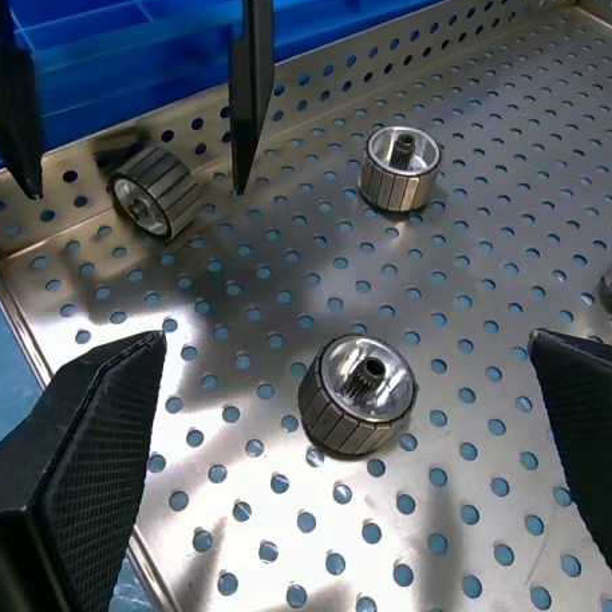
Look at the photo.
Let's figure out how wide the ribbed metal roller located at column 156, row 190 is. Measure in cm.
roughly 3.4 cm
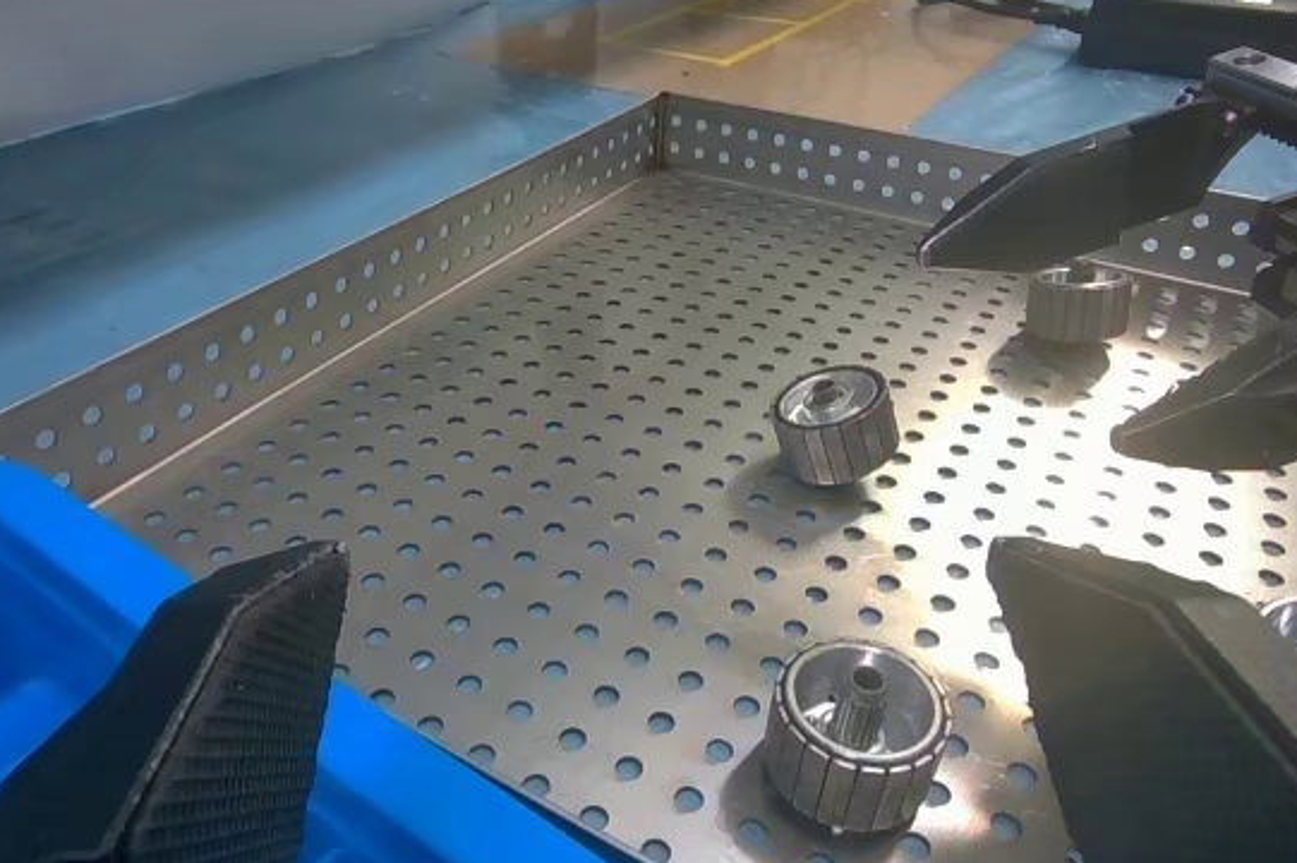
Let's figure out how wide the metal roller located at column 857, row 737 is. Measure in cm.
roughly 3.4 cm
